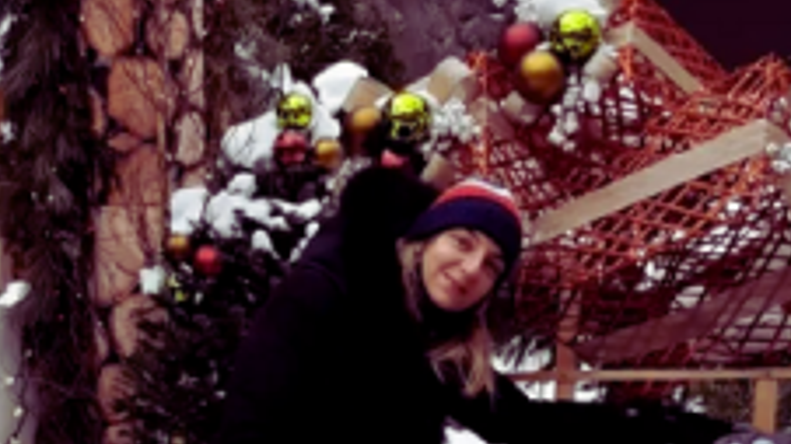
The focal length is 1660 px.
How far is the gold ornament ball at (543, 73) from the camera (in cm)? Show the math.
Endpoints: (540, 47), (540, 105)
Actual span ≈ 13.1 cm
Span in the image = 105 - 47 = 58 px
Distance = focal length * actual span / span in the image = 1660 * 13.1 / 58 = 374.9 cm
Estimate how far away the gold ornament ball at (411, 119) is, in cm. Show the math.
Endpoints: (408, 89), (408, 143)
Actual span ≈ 12.4 cm
Span in the image = 143 - 89 = 54 px
Distance = focal length * actual span / span in the image = 1660 * 12.4 / 54 = 381.2 cm
